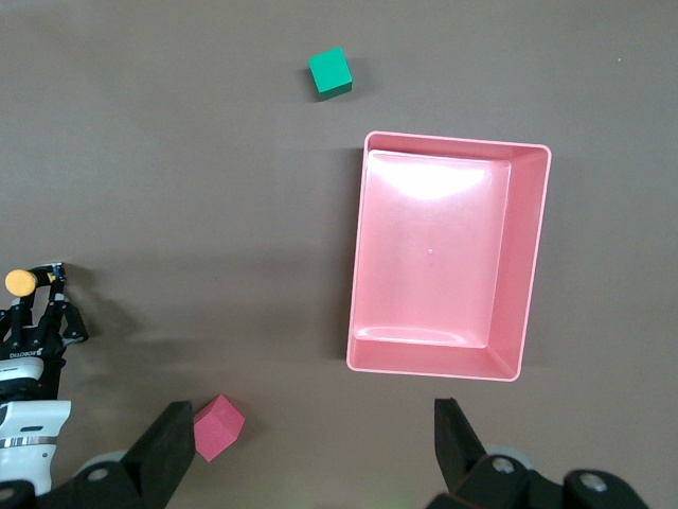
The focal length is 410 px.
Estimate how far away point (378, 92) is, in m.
0.61
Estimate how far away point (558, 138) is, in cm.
61.9
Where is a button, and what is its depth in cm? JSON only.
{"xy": [20, 281], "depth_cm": 56.5}
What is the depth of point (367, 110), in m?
0.62
